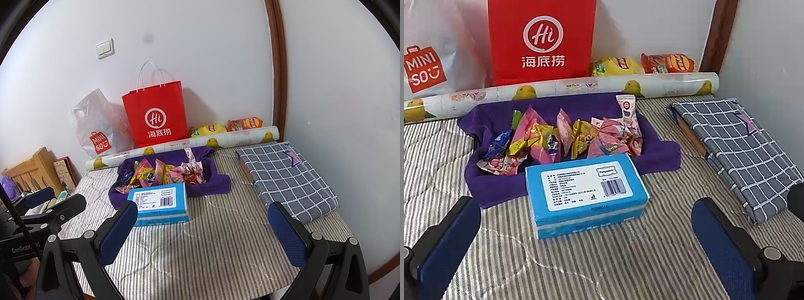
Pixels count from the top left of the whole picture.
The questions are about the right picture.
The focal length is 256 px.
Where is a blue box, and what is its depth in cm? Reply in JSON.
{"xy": [586, 194], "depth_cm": 32.1}
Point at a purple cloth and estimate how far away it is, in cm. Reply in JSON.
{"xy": [656, 156], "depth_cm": 42.3}
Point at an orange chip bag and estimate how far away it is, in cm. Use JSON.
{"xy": [667, 63], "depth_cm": 70.8}
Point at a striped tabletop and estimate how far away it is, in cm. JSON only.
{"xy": [557, 290], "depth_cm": 26.7}
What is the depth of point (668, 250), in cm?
32.0
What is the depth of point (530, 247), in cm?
30.9
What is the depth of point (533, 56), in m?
0.534
